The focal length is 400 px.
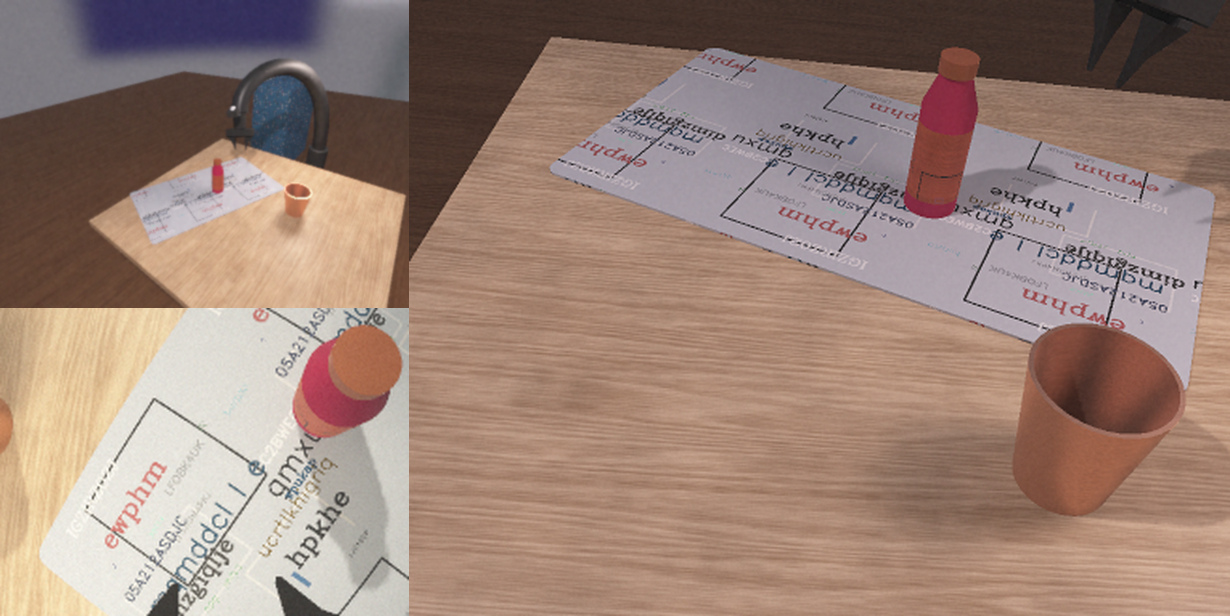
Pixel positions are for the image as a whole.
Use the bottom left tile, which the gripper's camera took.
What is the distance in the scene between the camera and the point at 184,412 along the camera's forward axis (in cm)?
30.4

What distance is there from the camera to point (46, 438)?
32.5 centimetres

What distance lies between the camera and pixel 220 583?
0.30 meters

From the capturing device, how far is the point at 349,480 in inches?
11.23

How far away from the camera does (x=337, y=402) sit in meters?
0.18

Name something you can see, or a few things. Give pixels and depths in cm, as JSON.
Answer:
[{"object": "bottle", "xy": [355, 374], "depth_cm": 15.4}]

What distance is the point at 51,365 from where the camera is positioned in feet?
1.07

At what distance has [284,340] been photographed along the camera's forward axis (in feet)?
0.96

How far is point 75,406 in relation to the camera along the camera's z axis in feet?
1.05
